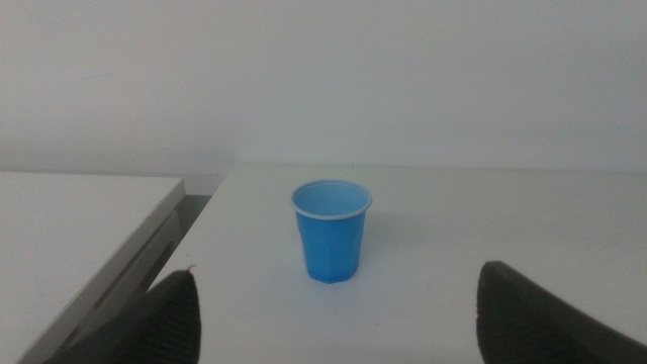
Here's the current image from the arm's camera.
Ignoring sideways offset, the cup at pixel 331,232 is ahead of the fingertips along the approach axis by 9.1 in.
